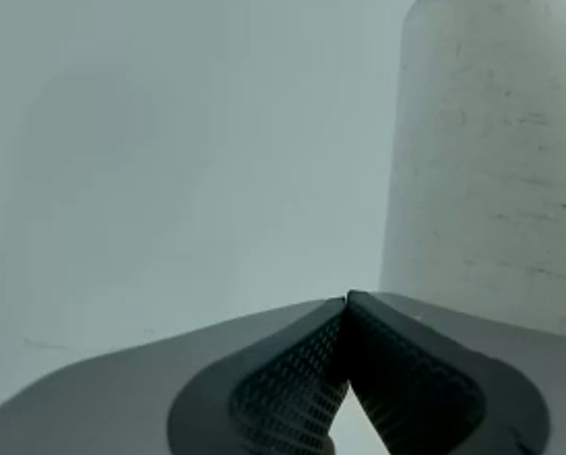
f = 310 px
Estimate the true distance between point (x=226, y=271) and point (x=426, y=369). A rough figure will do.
~0.40 m.

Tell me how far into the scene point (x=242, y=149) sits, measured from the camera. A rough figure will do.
~0.46 m.

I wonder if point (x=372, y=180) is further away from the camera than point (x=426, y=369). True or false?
True.

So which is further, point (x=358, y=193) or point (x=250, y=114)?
Point (x=358, y=193).

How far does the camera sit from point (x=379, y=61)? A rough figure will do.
~0.54 m.

